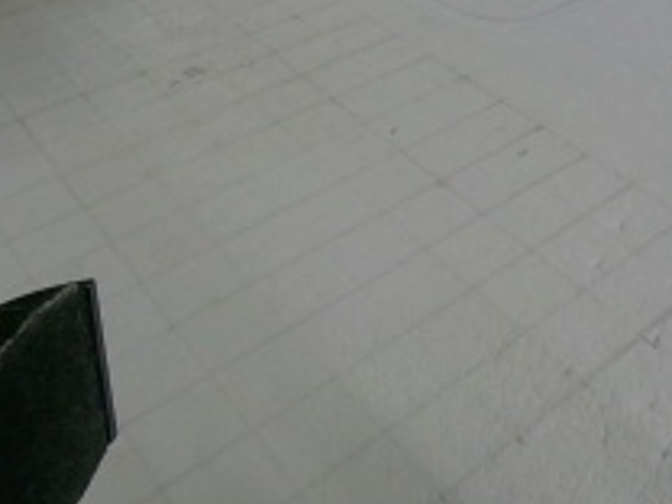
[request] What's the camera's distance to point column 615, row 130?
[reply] ~24.1 centimeters
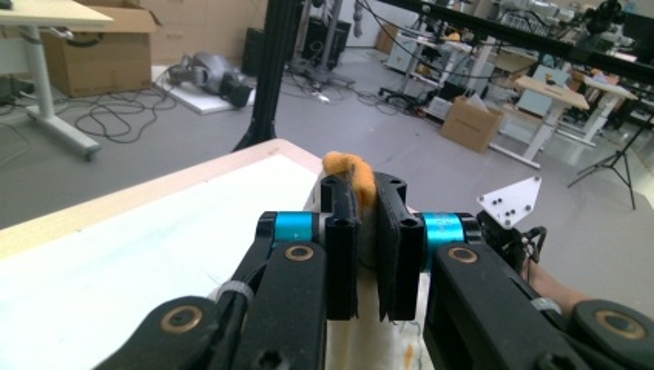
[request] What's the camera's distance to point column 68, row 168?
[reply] ~146.9 centimeters
